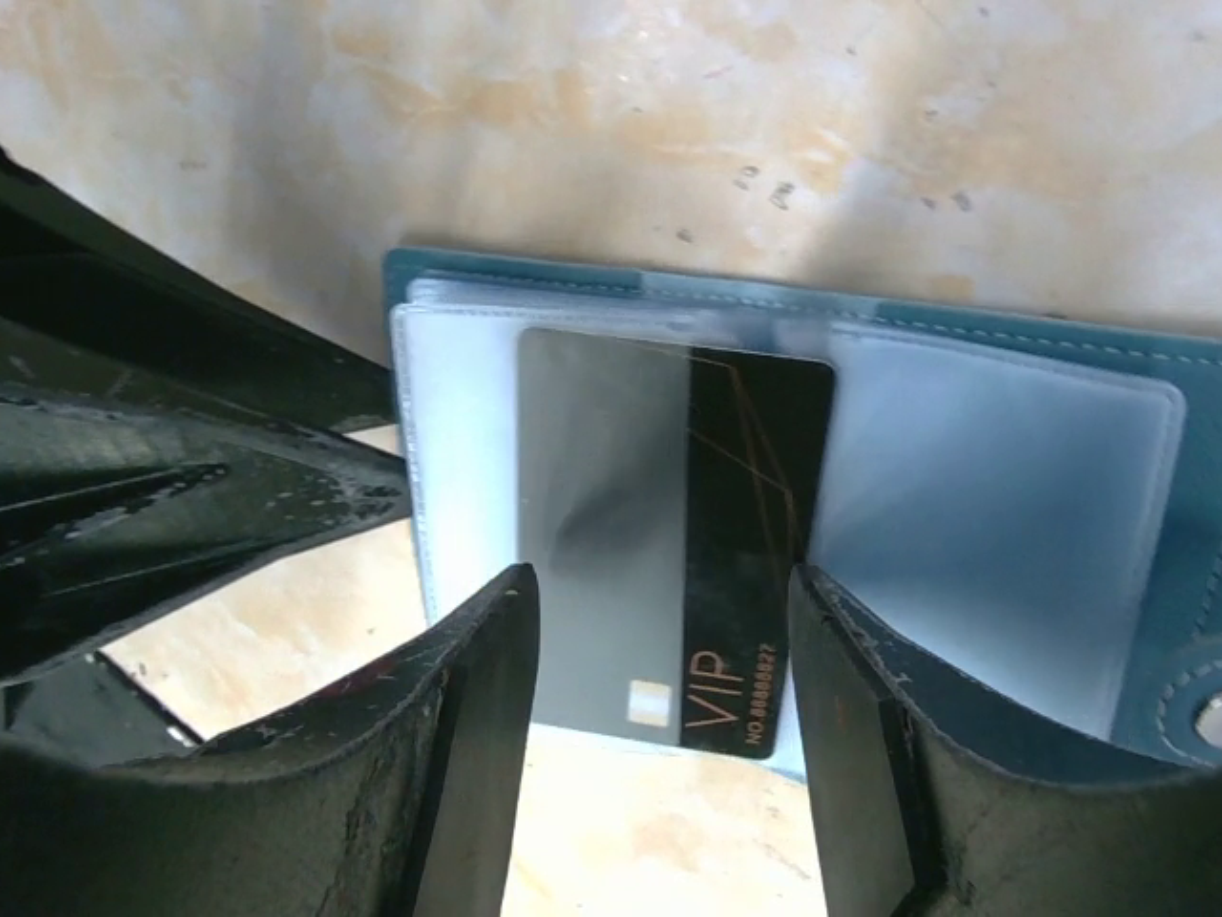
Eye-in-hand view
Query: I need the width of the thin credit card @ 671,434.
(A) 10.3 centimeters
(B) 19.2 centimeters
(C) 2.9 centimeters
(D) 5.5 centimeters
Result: D
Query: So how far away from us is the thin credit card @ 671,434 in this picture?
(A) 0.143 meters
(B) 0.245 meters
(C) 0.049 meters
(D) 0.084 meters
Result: A
